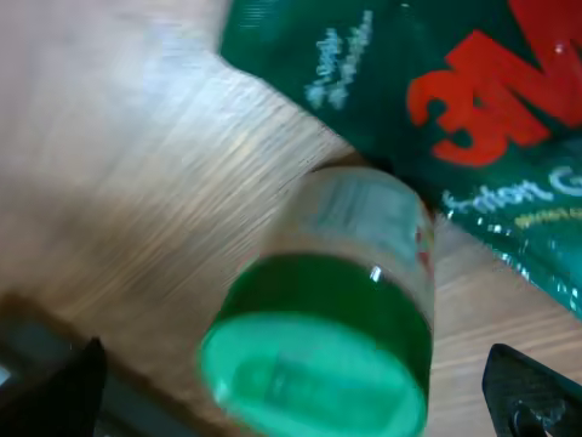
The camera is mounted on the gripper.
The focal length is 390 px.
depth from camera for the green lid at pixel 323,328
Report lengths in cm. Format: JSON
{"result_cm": 9.7}
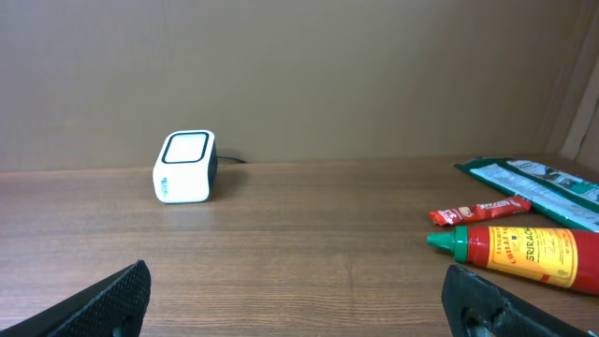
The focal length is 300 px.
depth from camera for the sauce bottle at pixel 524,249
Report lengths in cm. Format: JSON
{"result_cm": 31.5}
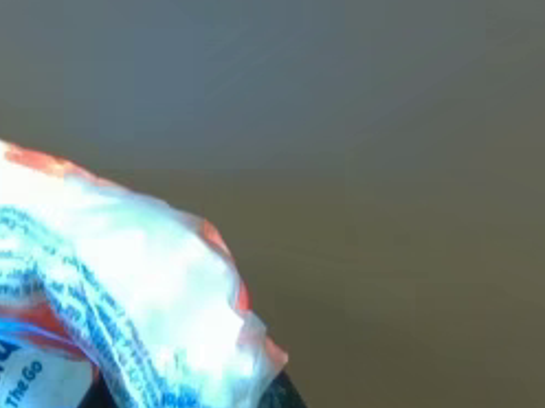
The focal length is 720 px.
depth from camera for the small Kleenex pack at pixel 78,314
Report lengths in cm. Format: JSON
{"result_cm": 8.8}
